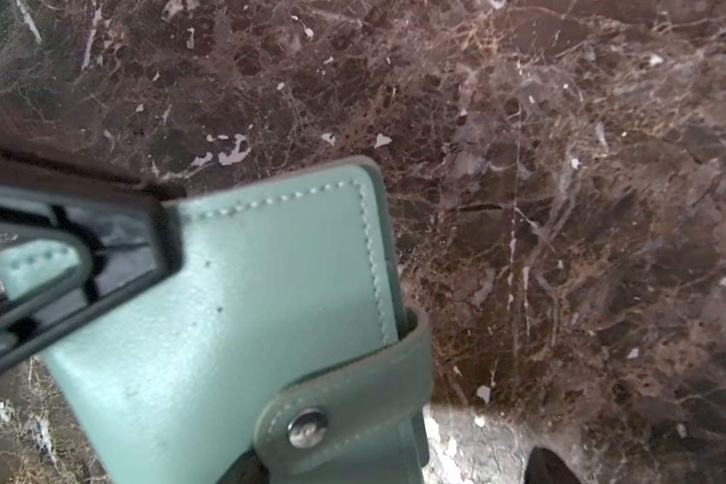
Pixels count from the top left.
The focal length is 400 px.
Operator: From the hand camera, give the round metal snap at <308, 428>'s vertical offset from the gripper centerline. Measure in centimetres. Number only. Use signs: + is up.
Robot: 1.3
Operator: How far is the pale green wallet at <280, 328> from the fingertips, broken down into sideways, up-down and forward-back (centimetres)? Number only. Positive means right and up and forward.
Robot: (-2.3, 3.3, 0.8)
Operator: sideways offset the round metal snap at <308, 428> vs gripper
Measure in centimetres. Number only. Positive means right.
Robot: -1.8
